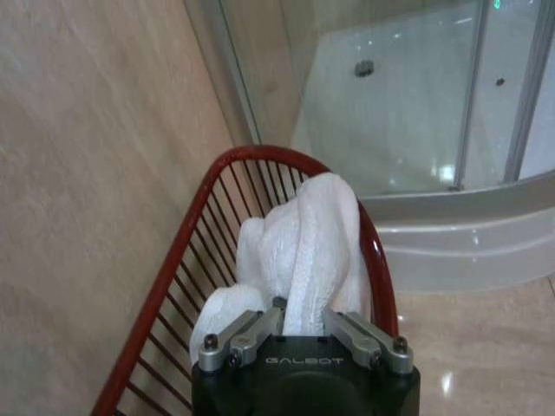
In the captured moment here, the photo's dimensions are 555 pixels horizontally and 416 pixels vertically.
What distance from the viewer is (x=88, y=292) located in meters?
0.29

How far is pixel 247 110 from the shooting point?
49.4 cm

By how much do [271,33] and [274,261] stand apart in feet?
1.07

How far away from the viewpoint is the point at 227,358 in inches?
5.22

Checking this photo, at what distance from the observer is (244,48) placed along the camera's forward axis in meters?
0.45

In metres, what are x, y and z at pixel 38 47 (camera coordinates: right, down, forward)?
(-0.212, -0.107, 0.246)

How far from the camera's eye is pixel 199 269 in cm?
40.0

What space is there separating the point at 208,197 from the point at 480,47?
0.40 m

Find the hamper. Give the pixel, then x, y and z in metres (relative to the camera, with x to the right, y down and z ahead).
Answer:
(260, 156), at (-0.027, -0.053, 0.369)

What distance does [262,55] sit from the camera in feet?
1.49

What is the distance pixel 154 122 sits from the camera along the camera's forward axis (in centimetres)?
36.2

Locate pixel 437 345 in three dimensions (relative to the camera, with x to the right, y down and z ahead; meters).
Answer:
(0.305, 0.198, 0.544)

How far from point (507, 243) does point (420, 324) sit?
0.19 meters

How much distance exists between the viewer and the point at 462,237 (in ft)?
1.71

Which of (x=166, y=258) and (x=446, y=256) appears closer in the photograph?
(x=166, y=258)

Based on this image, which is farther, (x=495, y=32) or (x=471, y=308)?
(x=471, y=308)

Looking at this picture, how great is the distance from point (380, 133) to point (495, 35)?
17.7cm

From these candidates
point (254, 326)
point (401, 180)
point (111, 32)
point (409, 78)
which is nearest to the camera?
point (254, 326)

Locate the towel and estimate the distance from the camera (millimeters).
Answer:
[305, 235], 201 millimeters
